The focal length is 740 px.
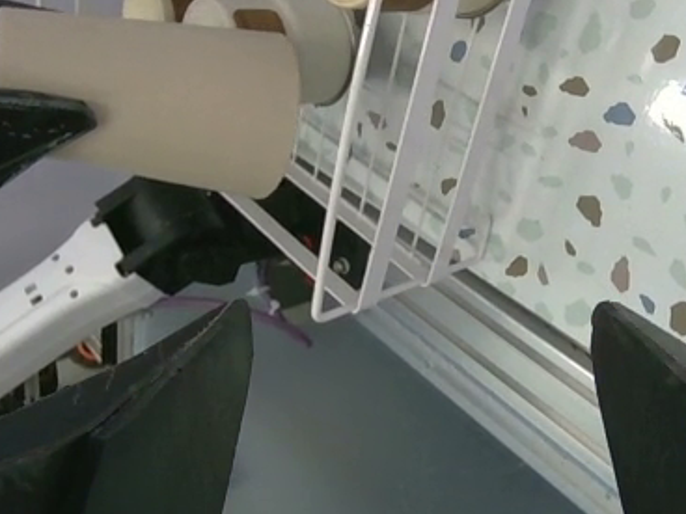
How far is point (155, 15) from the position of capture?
0.477 metres

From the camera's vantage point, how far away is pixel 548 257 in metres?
0.432

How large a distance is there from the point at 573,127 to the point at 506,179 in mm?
60

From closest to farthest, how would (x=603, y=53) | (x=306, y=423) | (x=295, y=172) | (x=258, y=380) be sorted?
(x=603, y=53)
(x=295, y=172)
(x=306, y=423)
(x=258, y=380)

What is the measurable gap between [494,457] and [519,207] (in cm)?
17.9

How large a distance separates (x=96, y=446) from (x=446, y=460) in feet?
1.607

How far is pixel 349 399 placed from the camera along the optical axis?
626mm

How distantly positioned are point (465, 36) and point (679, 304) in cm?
20.6

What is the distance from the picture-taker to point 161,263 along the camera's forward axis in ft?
1.723

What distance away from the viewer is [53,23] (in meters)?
0.317

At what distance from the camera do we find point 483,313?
483mm

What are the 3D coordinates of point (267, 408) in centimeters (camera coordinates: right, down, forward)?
(-7.3, 14.9, 74.3)

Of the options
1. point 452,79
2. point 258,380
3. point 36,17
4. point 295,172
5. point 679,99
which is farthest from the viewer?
point 258,380

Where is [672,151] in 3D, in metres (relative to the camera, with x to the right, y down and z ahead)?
(0.167, -0.053, 0.354)

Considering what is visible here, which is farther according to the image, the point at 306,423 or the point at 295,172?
the point at 306,423

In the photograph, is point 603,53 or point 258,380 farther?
point 258,380

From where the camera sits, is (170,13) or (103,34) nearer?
(103,34)

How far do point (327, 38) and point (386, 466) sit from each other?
346mm

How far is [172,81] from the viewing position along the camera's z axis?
1.087 feet

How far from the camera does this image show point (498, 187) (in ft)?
1.480

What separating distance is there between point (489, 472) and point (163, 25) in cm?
35.7

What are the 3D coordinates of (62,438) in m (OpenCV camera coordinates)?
(-0.030, 0.020, 0.084)

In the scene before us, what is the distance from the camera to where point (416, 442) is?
22.31 inches
